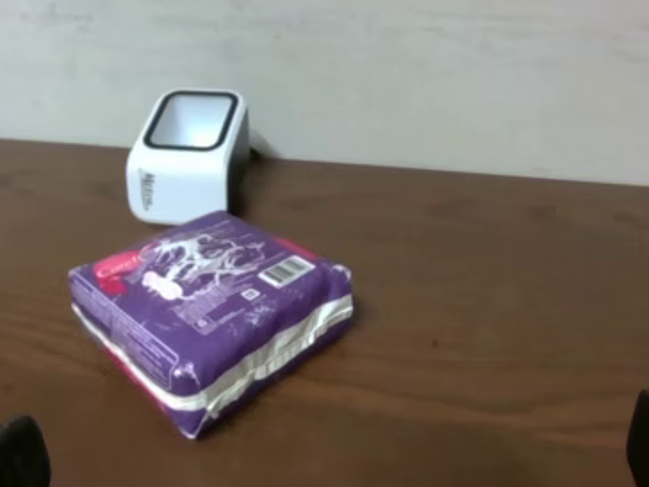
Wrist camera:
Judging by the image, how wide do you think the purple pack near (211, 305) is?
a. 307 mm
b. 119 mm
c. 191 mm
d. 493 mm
b
